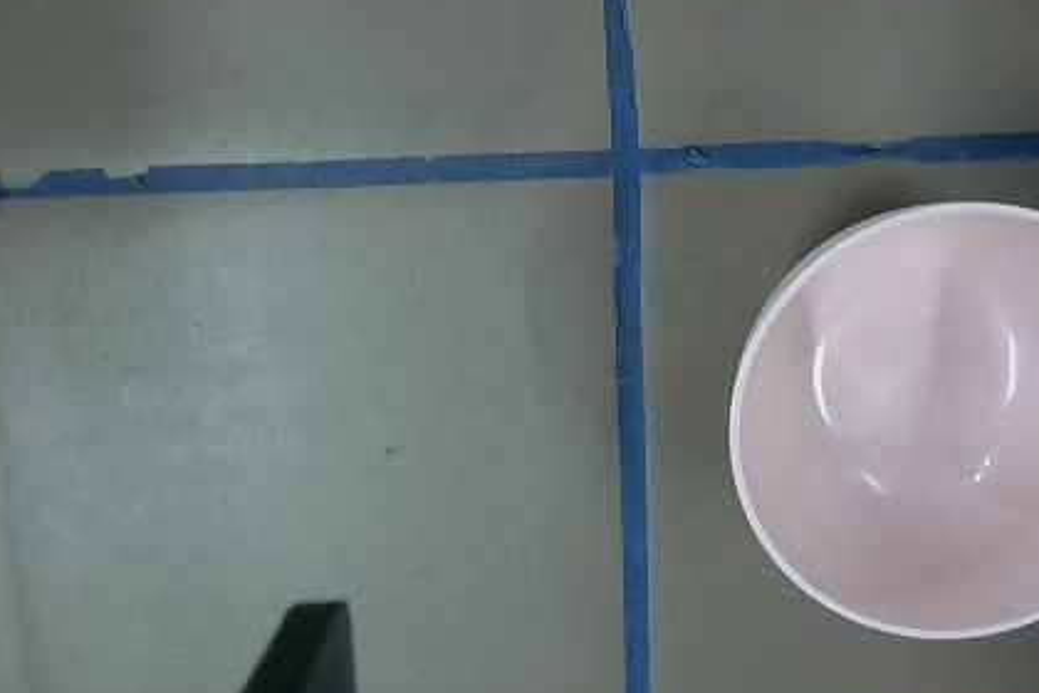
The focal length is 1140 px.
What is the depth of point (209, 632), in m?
0.451
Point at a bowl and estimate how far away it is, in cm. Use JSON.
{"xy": [958, 407], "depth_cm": 43.9}
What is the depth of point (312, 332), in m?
0.428
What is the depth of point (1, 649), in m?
0.451
